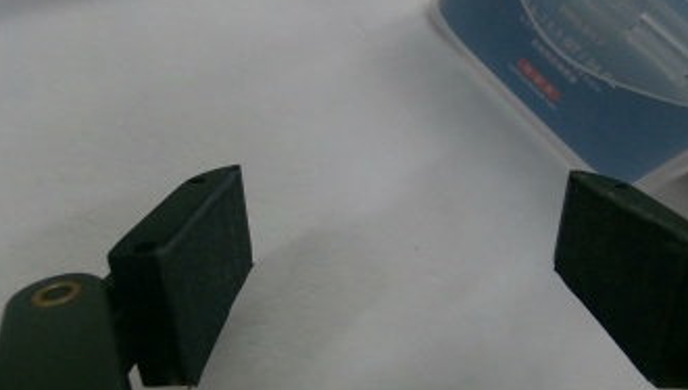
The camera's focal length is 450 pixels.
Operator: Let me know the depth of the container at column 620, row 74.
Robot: 127 mm
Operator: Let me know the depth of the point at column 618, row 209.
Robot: 81 mm
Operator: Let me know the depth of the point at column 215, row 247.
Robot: 88 mm
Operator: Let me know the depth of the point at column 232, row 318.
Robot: 120 mm
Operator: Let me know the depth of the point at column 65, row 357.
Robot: 59 mm
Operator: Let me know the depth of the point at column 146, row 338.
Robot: 74 mm
